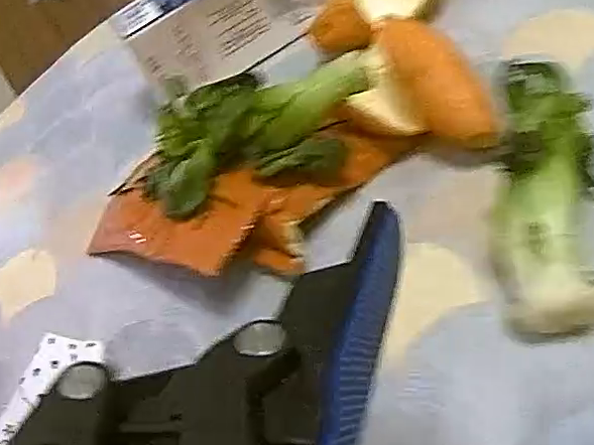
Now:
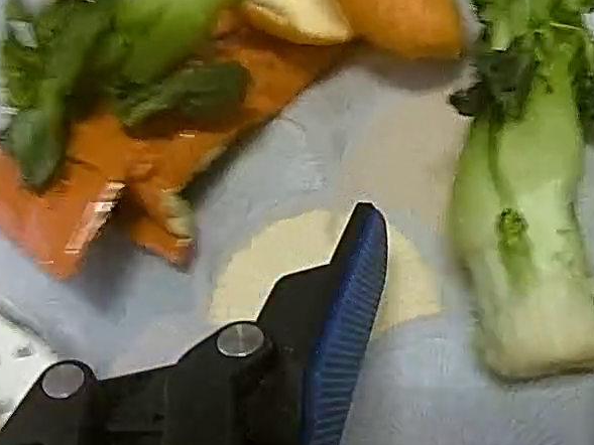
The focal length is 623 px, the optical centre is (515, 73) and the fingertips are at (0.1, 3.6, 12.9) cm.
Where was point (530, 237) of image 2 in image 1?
[545, 235]
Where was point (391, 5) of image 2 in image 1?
[452, 108]
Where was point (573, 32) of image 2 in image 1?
[575, 122]
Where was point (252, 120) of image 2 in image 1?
[348, 185]
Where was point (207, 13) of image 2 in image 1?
[323, 105]
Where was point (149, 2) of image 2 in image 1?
[283, 93]
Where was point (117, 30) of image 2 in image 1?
[257, 110]
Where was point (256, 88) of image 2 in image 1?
[353, 162]
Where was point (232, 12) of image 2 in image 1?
[338, 109]
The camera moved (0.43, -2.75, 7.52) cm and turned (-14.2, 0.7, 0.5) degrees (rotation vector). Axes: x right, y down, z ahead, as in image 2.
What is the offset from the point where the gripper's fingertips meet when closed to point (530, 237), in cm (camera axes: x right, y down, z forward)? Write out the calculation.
Same point in image 1: (545, 235)
Lens distortion: small
With the camera's turn undone = (545, 235) rotated by (14.2, -0.7, -0.5) degrees = (537, 77)
Shift in y = 77 - 237 = -160 px
Pixels from centre = 77 - 73 = 4 px
Depth = (focal length × move down - pixels from centre × move ahead) / shift = (623 × (-2.75) - 4 × 7.52) / (-160) = (-1713.25 - 30.08) / (-160) = -1743.33 / (-160) = 10.9 cm
Right of the camera = (x - centre x) × depth / focal length = (530 - 515) × 10.9 / 623 = 0.3 cm
Down from the camera = (y - centre y) × depth / focal length = (237 - 73) × 10.9 / 623 = 2.9 cm
Offset = (right, down, depth) - fingertips = (0.3, 2.9, 10.9) - (0.1, 3.6, 12.9) = (0.2, -0.7, -2.0) cm
Is that point where the fingertips would close? maybe
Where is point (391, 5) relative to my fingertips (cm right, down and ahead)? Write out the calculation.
Same point in image 1: (452, 108)
Lens distortion: small
With the camera's turn undone = (452, 108) rotated by (14.2, -0.7, -0.5) degrees = (443, -47)
Shift in x = 443 - 391 = 52 px
Pixels from centre = 443 - 515 = -72 px
Depth = (focal length × move right - pixels from centre × move ahead) / shift = (623 × 0.43 - (-72) × 7.52) / 52 = (267.89 - (-541.44)) / 52 = 809.33 / 52 = 15.6 cm
Right of the camera = (x - centre x) × depth / focal length = (391 - 515) × 15.6 / 623 = -3.1 cm
Down from the camera = (y - centre y) × depth / focal length = (5 - 73) × 15.6 / 623 = -1.7 cm
Offset = (right, down, depth) - fingertips = (-3.1, -1.7, 15.6) - (0.1, 3.6, 12.9) = (-3.2, -5.3, 2.7) cm
Is that point where the fingertips would close? no
